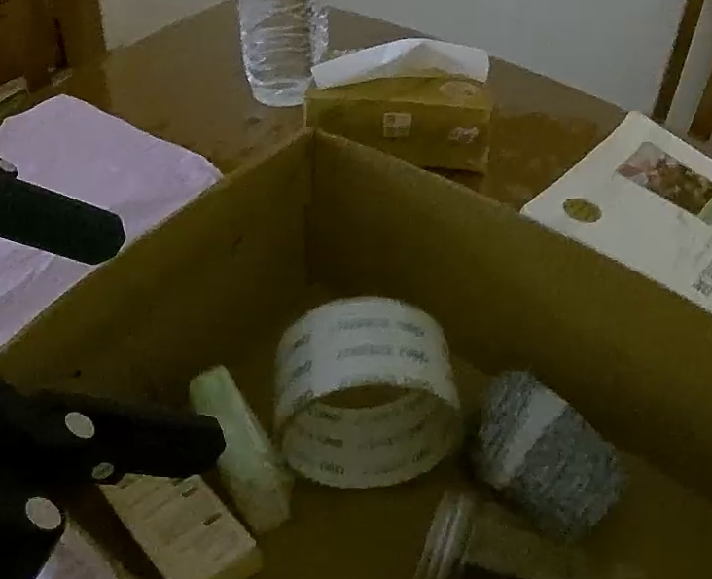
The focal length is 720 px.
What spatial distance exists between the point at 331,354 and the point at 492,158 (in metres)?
0.30

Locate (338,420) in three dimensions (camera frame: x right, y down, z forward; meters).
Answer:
(-0.008, 0.056, 0.310)

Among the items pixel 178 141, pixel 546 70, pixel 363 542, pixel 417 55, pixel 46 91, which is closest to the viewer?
pixel 363 542

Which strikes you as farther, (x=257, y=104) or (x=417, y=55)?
(x=257, y=104)

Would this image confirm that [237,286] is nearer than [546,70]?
Yes

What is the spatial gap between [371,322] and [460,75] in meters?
0.28

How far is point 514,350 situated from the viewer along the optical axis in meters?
0.35

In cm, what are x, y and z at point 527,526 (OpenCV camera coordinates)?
(7.6, 10.5, 30.4)

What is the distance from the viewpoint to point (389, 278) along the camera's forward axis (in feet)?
1.25

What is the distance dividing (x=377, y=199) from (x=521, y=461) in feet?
0.47

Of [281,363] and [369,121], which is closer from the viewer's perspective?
[281,363]

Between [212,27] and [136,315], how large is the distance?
49.5 centimetres

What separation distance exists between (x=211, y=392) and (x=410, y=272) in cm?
11.9

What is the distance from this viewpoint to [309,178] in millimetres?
374

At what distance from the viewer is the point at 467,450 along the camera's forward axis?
1.078ft

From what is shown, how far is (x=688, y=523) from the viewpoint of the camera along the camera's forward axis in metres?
0.31

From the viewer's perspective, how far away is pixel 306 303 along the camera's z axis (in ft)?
1.36

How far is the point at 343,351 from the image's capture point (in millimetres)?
289

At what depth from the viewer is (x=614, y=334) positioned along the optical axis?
1.007ft

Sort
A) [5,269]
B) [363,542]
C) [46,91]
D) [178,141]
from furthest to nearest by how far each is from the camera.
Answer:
[46,91] → [178,141] → [5,269] → [363,542]

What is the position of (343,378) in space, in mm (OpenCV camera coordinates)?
(-5, 34, 280)

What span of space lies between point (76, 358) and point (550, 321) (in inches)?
8.27

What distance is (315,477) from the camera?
0.31 metres
